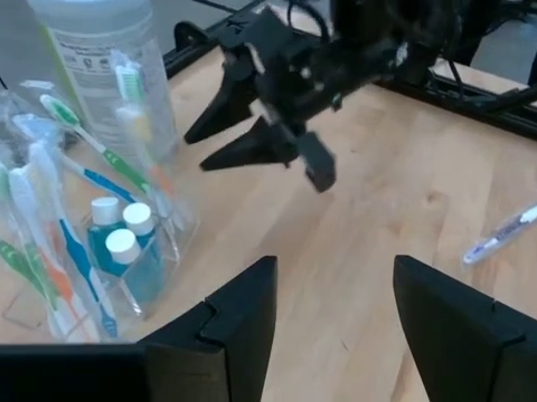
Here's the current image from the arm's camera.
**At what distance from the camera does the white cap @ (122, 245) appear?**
~29.3cm

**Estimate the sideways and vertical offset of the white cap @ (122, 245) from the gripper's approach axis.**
left: 15.5cm, then down: 7.5cm

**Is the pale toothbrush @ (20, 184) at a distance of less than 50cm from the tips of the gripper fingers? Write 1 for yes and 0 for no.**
1

